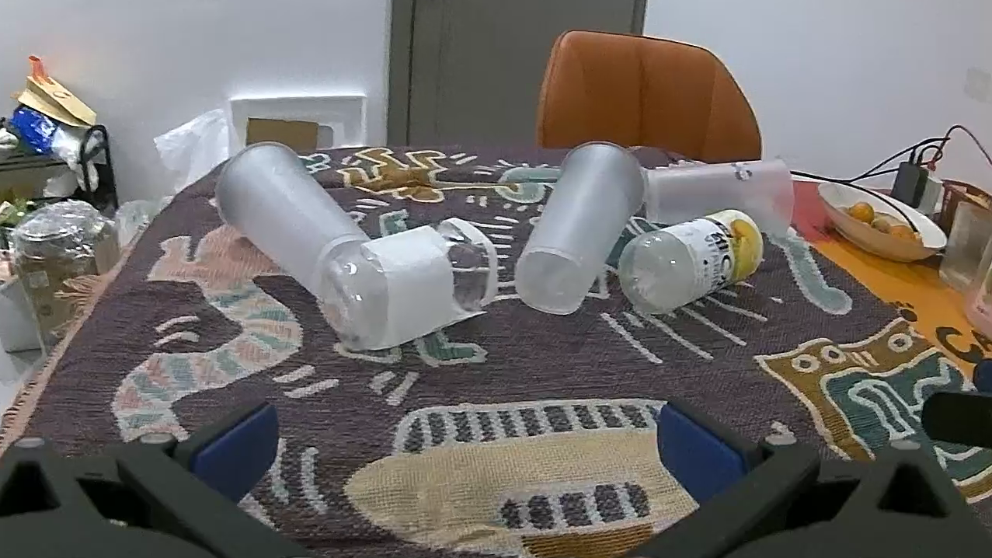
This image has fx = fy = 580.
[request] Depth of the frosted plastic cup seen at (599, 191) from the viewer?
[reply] 458 mm.
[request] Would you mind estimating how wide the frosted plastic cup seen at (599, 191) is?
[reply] 61 mm.
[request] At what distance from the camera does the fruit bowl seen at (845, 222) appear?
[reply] 591 mm.
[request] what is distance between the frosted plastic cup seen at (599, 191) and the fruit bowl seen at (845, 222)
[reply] 373 mm.
